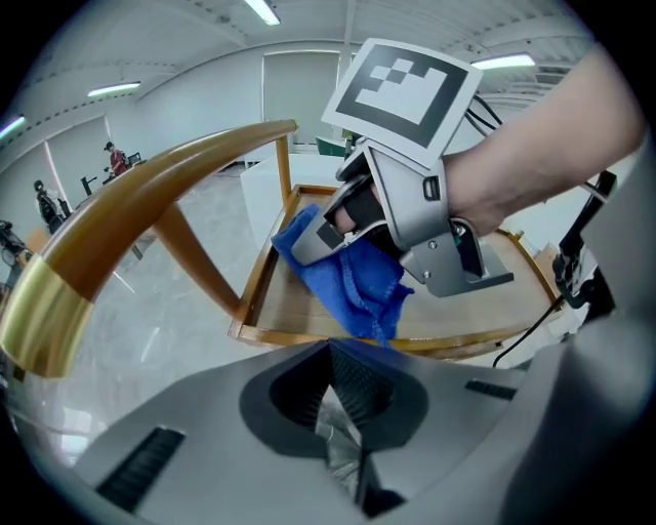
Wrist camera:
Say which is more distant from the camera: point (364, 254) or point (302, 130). point (302, 130)
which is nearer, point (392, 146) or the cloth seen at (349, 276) point (392, 146)
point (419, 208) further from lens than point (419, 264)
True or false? false
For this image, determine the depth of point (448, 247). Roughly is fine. roughly 10 centimeters
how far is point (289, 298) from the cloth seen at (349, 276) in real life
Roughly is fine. roughly 7 centimeters
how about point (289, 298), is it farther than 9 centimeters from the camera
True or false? true
